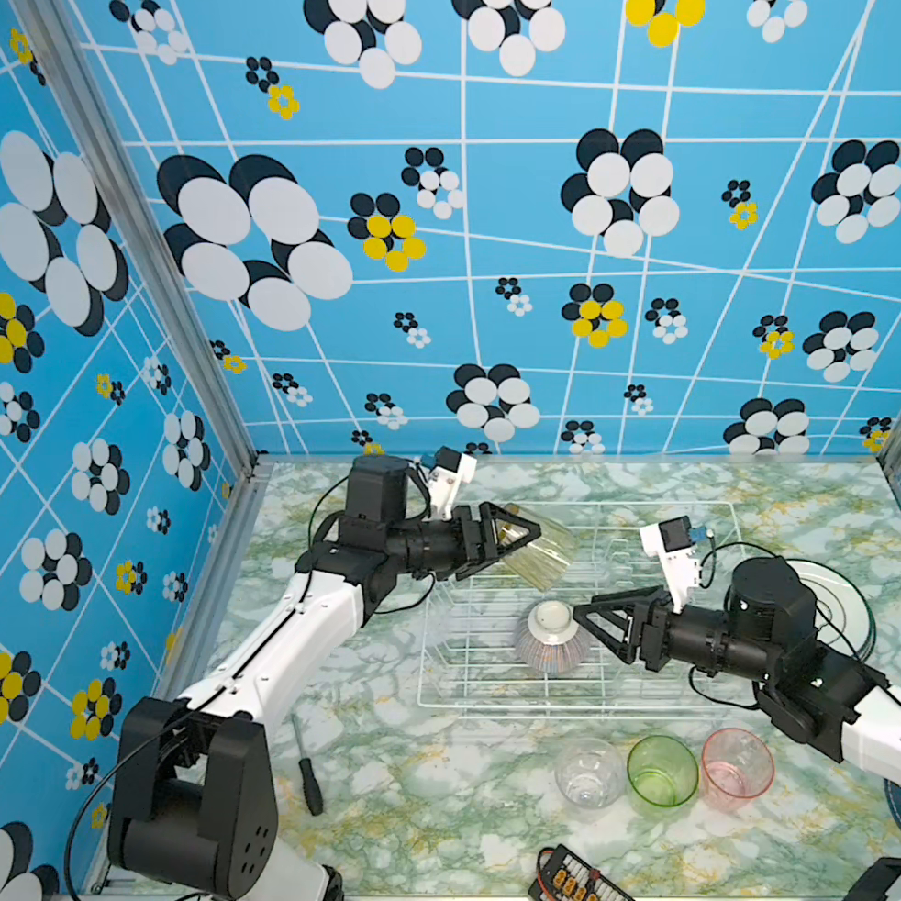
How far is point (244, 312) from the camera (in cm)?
103.7
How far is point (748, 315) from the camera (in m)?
1.050
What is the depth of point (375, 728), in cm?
91.1
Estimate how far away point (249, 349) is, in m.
1.088
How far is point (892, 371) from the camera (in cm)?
111.3
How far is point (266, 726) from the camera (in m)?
0.483
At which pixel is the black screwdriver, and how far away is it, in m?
(308, 781), 0.856 m
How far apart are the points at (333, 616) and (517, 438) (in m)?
0.718
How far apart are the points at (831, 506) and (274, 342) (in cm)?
96.1
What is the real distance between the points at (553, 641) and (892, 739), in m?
0.465
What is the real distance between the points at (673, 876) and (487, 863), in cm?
22.1
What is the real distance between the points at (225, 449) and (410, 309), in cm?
44.3
